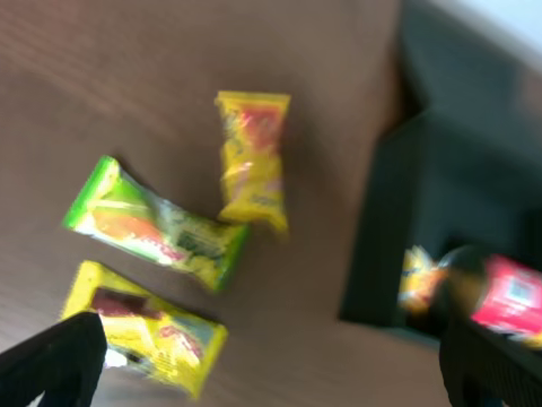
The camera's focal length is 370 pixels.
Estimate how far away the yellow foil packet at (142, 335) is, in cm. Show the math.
Real size ≈ 10.9 cm
Endpoints: (68, 298), (210, 369)
Apparent size = √((210 − 68)² + (369 − 298)²) = 159 px
Distance from the camera = focal length × real size ÷ apparent size = 370 × 10.9 ÷ 159 = 25.4 cm
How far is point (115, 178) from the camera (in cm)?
26.3
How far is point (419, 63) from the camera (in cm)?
35.9
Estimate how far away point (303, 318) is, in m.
0.312
